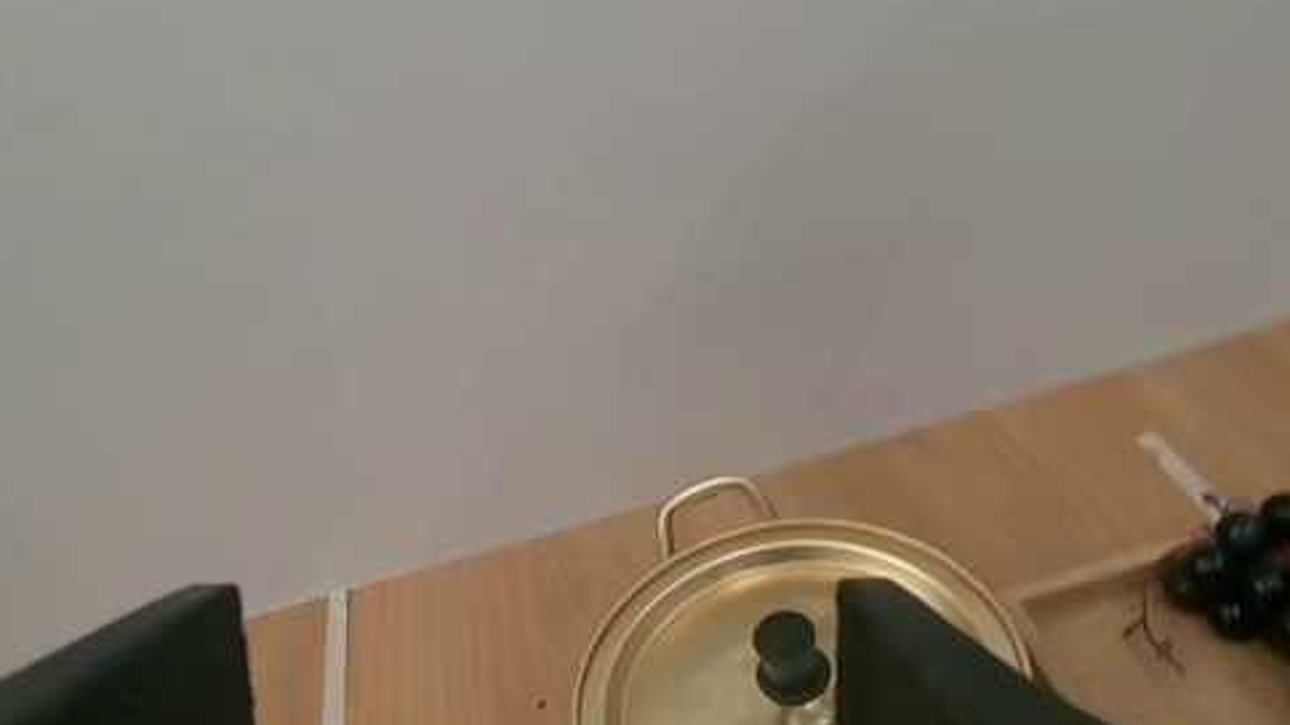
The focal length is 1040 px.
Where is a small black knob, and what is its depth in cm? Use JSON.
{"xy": [790, 651], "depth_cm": 36.4}
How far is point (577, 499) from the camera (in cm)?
57.9
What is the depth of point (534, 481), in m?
0.566
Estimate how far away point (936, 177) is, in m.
0.510
